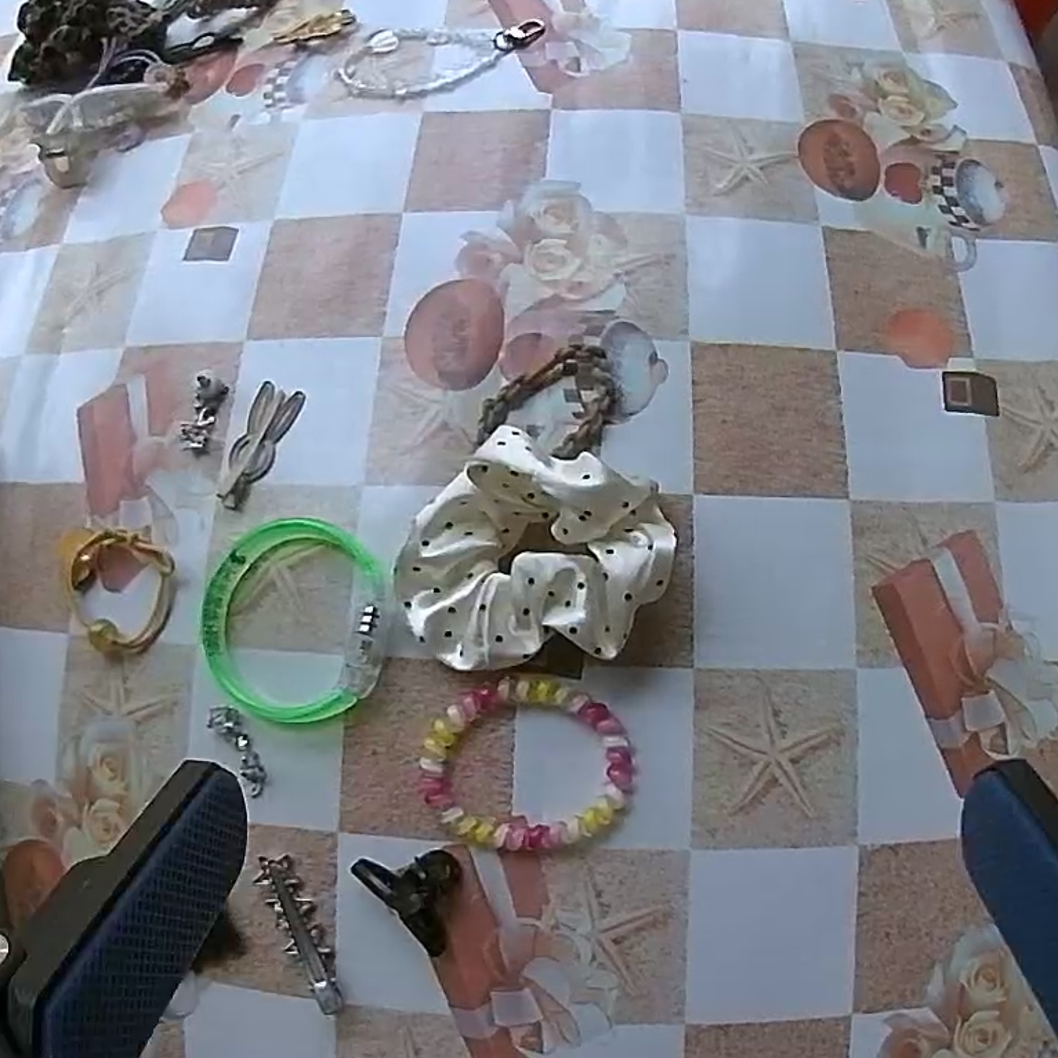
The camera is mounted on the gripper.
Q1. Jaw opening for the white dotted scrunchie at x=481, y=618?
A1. Close to 83 mm.

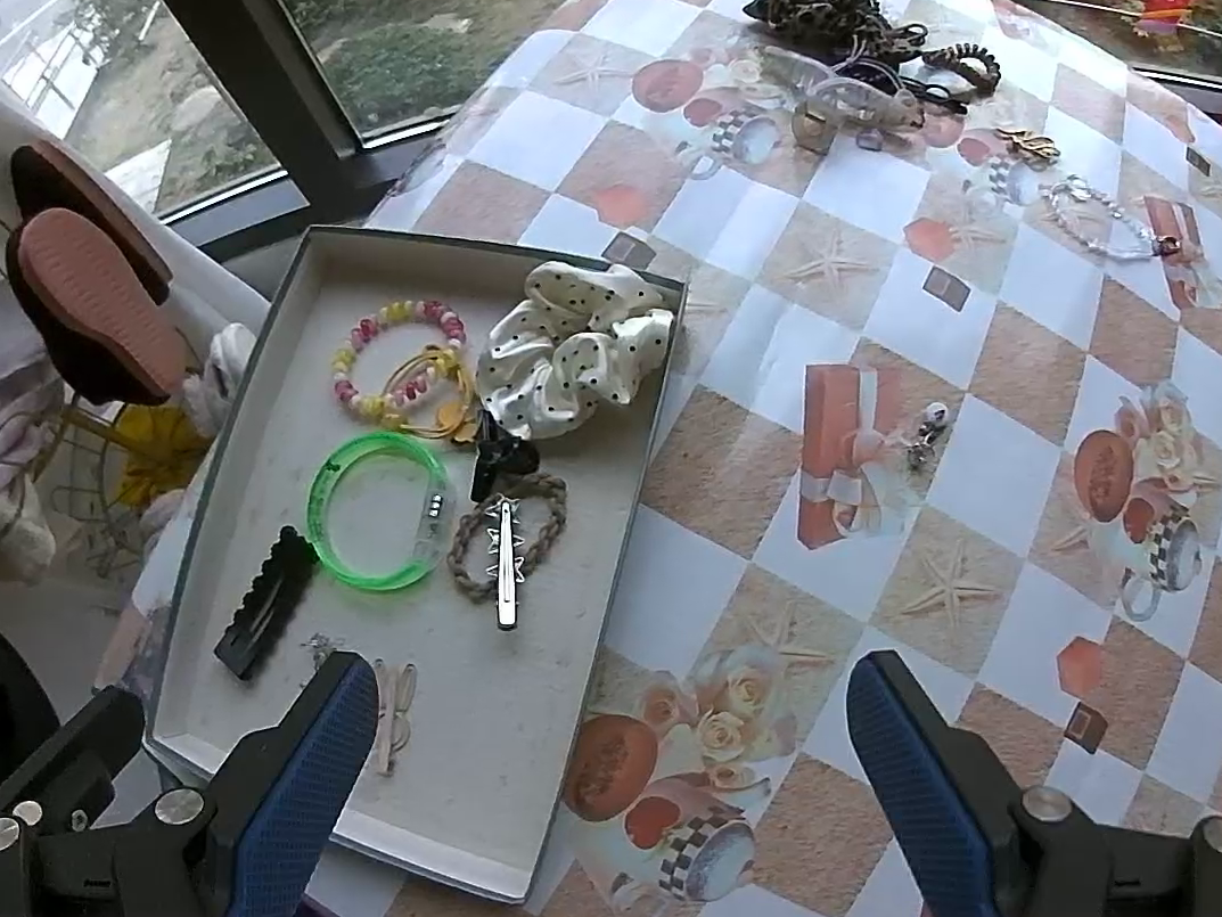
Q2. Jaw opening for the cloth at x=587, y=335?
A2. Close to 95 mm.

